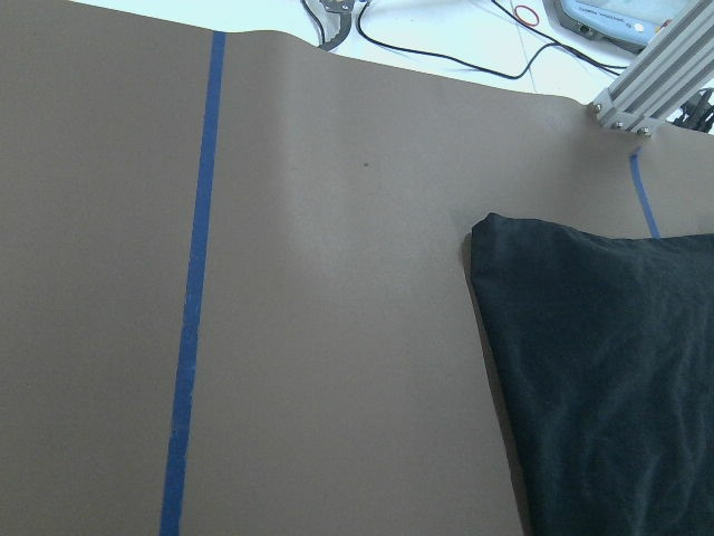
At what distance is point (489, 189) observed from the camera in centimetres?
44.1

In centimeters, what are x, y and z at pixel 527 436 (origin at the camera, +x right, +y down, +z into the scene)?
(11.2, 10.9, 34.2)

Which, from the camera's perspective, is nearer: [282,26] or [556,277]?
[556,277]

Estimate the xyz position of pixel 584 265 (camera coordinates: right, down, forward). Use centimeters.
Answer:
(18.6, -0.5, 42.6)

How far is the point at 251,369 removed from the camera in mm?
315

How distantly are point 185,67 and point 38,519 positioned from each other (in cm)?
31.8

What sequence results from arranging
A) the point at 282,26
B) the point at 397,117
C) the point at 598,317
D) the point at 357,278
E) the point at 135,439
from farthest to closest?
the point at 282,26 → the point at 397,117 → the point at 598,317 → the point at 357,278 → the point at 135,439

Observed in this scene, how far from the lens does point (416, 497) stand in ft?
1.015

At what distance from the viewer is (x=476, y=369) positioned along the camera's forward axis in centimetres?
36.0

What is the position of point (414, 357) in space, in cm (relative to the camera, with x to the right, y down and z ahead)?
(3.8, 5.8, 35.0)

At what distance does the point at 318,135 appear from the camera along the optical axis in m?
0.411

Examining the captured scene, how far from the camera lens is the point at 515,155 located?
0.469m

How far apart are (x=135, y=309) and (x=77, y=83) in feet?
0.590

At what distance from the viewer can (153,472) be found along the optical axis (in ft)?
0.905

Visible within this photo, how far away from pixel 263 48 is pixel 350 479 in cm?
34.3

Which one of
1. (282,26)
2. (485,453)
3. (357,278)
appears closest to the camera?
(485,453)

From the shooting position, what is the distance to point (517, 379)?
35.6 cm

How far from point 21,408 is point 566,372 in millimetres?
342

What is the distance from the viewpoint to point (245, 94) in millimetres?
408

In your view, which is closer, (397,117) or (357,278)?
(357,278)

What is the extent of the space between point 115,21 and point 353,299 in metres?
0.286

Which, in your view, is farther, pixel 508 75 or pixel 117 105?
pixel 508 75

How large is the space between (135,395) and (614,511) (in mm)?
310
